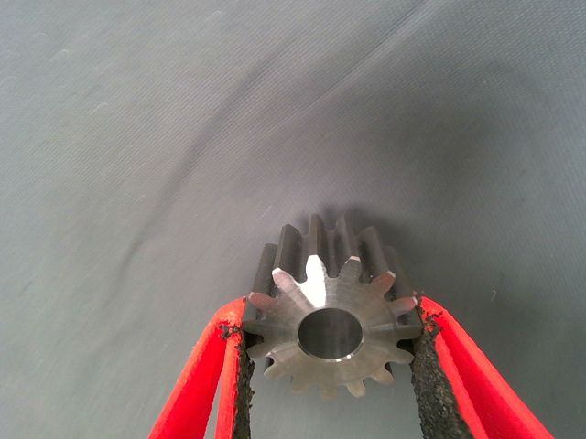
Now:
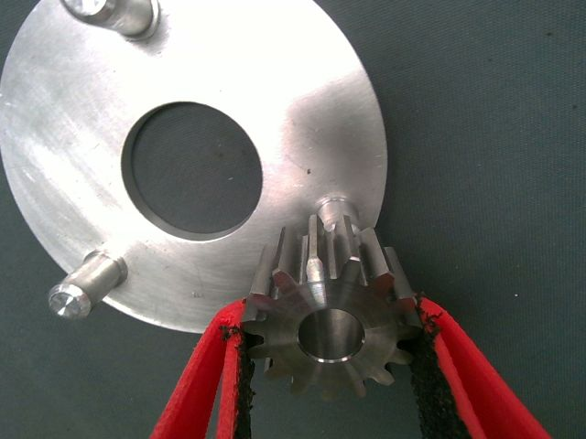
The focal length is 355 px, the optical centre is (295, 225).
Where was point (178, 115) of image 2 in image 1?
out of view
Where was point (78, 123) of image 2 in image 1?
out of view
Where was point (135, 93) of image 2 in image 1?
out of view
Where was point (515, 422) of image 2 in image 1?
on the gripper
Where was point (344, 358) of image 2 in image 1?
moved
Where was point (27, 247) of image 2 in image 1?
out of view
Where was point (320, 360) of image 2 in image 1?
moved
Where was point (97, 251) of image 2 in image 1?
out of view
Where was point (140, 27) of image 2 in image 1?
out of view
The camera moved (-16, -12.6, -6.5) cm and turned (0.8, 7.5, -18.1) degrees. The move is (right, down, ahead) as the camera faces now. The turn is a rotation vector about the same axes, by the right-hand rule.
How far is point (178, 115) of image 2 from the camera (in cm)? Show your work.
Same point in image 1: out of view, so can't triangulate
Depth ≈ 12.4 cm
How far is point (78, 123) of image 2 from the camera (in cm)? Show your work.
Same point in image 1: out of view, so can't triangulate
Depth ≈ 12.1 cm
